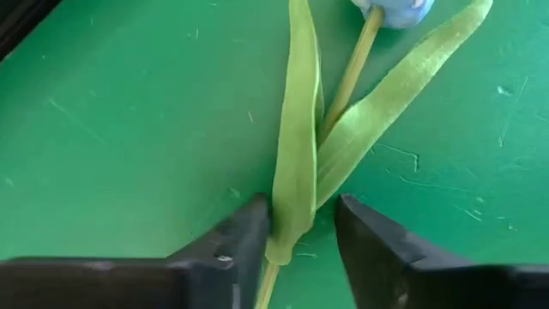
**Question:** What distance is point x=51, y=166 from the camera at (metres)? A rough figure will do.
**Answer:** About 0.11 m

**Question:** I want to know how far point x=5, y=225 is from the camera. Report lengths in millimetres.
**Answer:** About 119 mm

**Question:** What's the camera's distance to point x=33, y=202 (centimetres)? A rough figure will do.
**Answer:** About 12 cm

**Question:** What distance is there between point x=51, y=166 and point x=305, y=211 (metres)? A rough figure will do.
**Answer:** About 0.11 m

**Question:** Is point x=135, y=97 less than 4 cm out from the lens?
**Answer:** No

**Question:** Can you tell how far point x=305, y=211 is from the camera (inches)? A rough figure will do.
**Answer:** About 4 in

